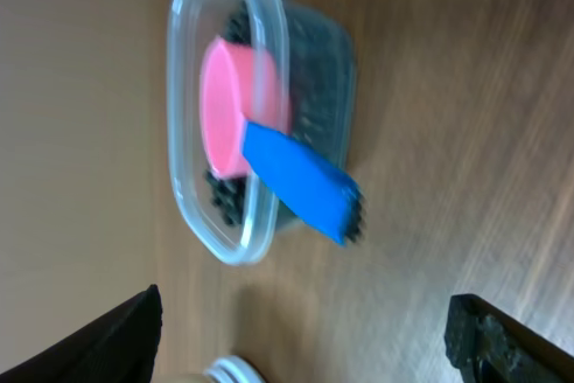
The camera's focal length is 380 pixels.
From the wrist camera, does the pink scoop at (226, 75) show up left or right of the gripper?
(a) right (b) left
b
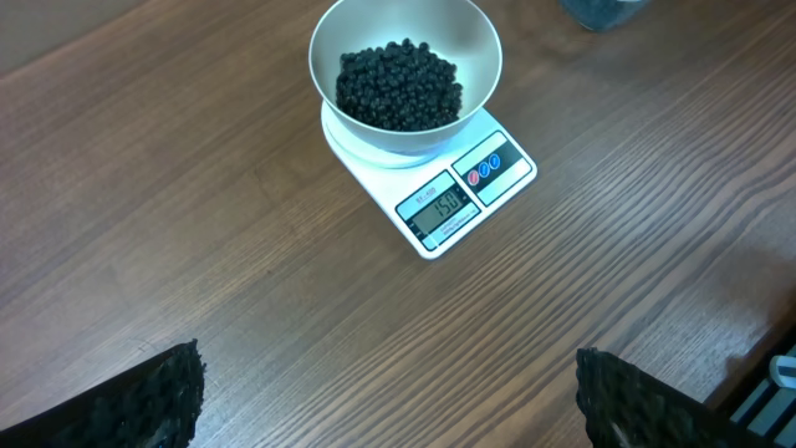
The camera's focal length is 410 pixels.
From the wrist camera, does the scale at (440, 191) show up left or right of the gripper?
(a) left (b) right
b
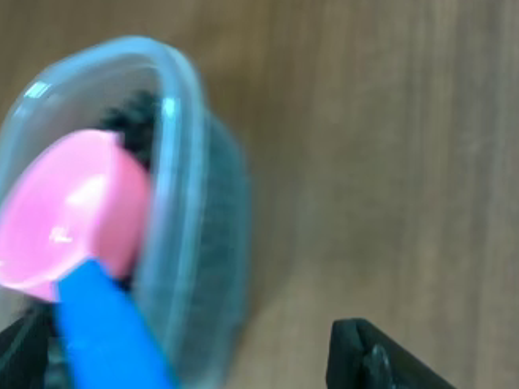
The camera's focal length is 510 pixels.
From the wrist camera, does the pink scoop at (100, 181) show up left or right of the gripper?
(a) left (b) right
a
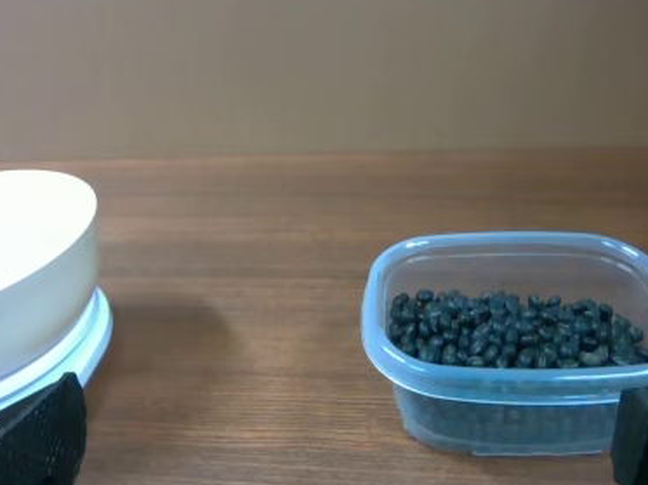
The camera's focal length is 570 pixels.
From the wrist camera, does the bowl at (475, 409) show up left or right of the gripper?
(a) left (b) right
b
